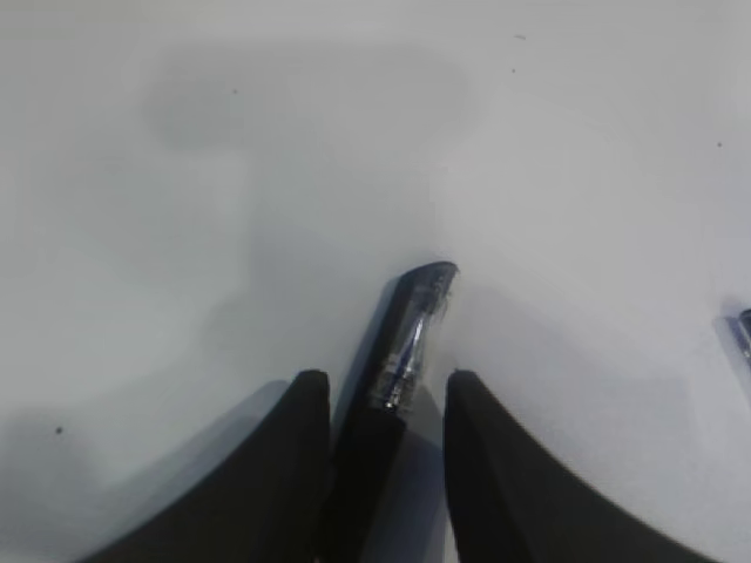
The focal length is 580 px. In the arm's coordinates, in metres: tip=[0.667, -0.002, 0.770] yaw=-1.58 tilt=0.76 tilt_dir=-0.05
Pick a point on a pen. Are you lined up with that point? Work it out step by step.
Pen: pixel (412, 329)
Where the gripper would land if it went straight down: (387, 413)
Offset right in the image ~ 0.006 m
Offset up in the image ~ 0.019 m
Image right, in the arm's axes = (cos(yaw), sin(yaw)) = (cos(-1.58), sin(-1.58)) = (-0.009, -1.000)
Image up, in the arm's axes = (-sin(yaw), cos(yaw)) = (1.000, -0.009)
Move = offset right * image right + offset up * image up = 0.006 * (-0.009, -1.000) + 0.019 * (1.000, -0.009) = (0.019, -0.006) m
Goal = tip + move = (0.667, -0.002) + (0.019, -0.006) = (0.686, -0.008) m
Length of the move = sqrt(0.019**2 + (-0.006)**2) = 0.01992 m
Lined up (within 0.02 m)? 0.01992 < 0.02, so yes
